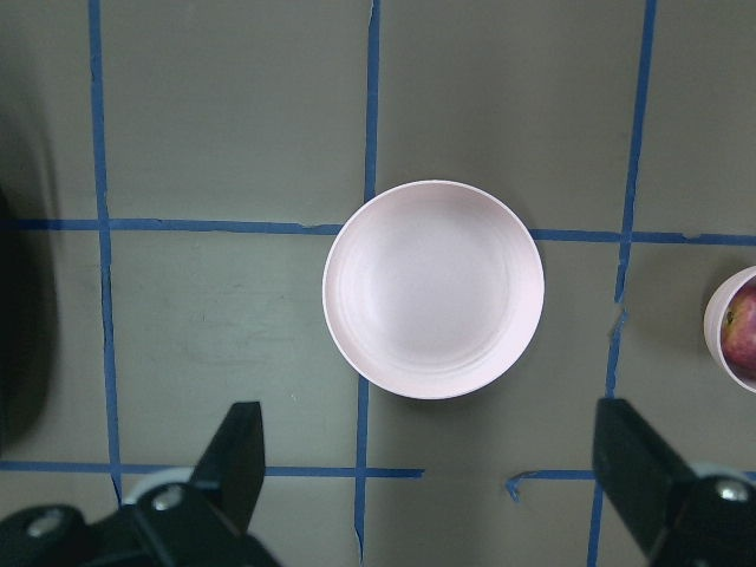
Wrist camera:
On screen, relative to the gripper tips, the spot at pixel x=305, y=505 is lower.
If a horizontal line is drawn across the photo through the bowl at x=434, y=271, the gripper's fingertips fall below it.
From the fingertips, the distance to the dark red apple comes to 44.6 cm.
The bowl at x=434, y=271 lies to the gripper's right.
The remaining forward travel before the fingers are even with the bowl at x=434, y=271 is 35.3 cm.
